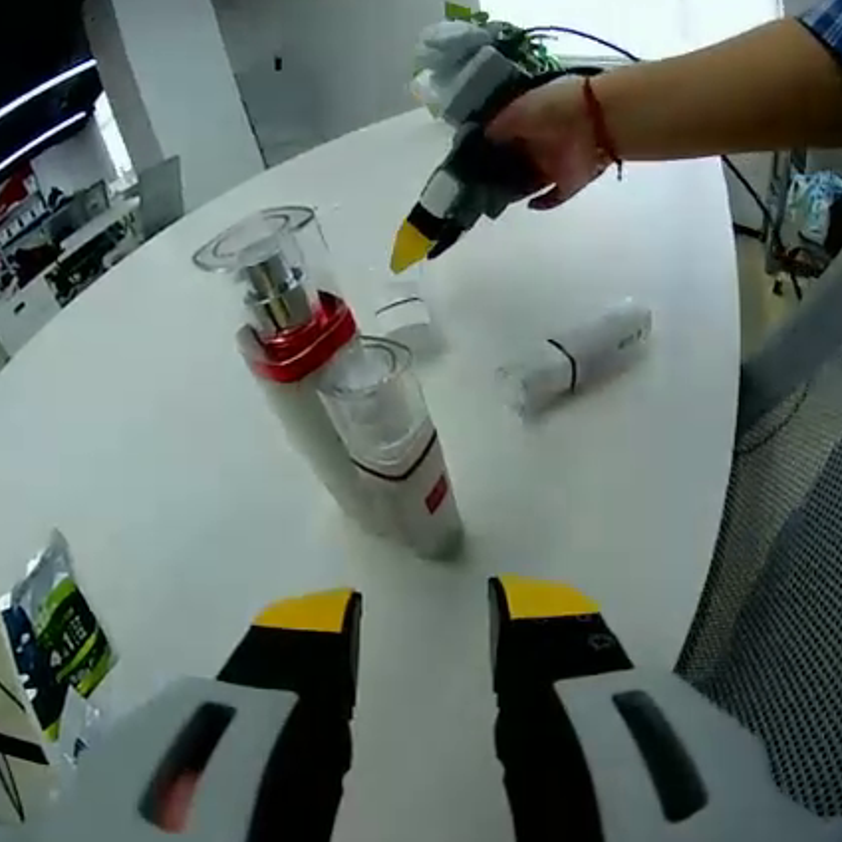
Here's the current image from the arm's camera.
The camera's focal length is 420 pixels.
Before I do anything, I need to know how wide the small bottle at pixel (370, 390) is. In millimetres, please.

~32 mm

